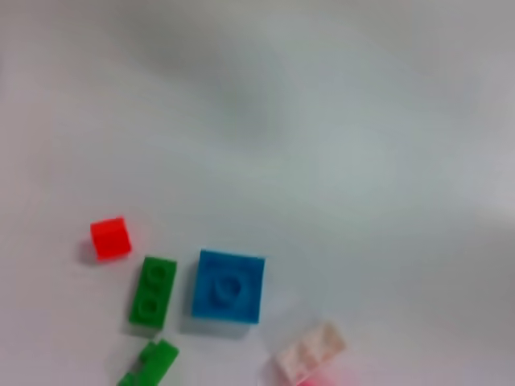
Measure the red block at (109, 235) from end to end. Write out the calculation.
Physical size ≈ 1.8 cm
Edges: (106, 220), (115, 257)
Size in pixels = √((115 - 106)² + (257 - 220)²) = 38 px
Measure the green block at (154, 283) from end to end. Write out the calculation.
Physical size ≈ 3.1 cm
Edges: (145, 326), (160, 258)
Size in pixels = √((160 - 145)² + (326 - 258)²) = 70 px
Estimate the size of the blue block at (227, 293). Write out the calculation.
Physical size ≈ 3.1 cm
Edges: (224, 319), (232, 255)
Size in pixels = √((232 - 224)² + (319 - 255)²) = 64 px
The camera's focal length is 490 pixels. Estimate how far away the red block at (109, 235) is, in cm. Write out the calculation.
Distance = focal length × physical size / size in pixels = 490 × 1.8 / 38 = 23.2 cm
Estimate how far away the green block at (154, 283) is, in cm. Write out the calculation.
Distance = focal length × physical size / size in pixels = 490 × 3.1 / 70 = 21.7 cm
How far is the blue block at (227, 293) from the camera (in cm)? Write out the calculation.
Distance = focal length × physical size / size in pixels = 490 × 3.1 / 64 = 23.7 cm
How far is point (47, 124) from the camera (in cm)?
25.8
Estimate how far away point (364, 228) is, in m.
0.263
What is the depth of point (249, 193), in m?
0.261
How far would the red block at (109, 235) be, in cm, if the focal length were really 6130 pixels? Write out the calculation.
Distance = focal length × physical size / size in pixels = 6130 × 1.8 / 38 = 290.4 cm
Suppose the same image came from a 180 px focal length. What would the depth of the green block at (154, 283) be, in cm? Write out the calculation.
Distance = focal length × physical size / size in pixels = 180 × 3.1 / 70 = 8.0 cm
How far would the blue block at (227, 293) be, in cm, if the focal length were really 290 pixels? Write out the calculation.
Distance = focal length × physical size / size in pixels = 290 × 3.1 / 64 = 14.0 cm
